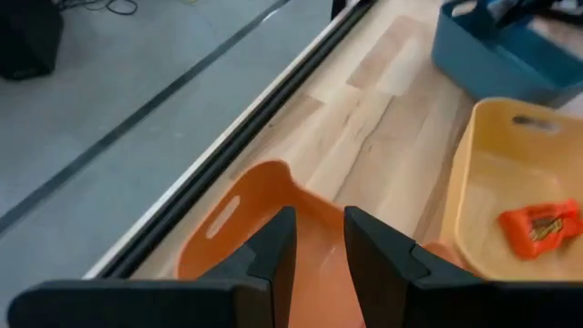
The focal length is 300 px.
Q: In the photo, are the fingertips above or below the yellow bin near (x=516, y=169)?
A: Below
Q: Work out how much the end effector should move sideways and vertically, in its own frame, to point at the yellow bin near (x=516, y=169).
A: Right: 10.2 inches; down: 2.7 inches
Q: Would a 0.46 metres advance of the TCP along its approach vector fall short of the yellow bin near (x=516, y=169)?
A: No
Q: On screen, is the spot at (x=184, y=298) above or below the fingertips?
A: Below
